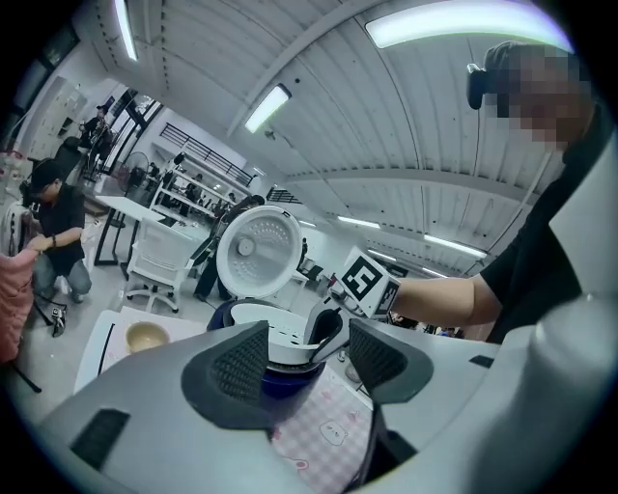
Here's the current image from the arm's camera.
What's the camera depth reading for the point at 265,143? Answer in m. about 2.7 m
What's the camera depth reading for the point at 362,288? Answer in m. about 0.2 m
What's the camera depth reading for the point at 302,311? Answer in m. about 3.1 m
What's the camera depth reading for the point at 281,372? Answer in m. about 0.2 m
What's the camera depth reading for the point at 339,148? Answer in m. about 2.0 m
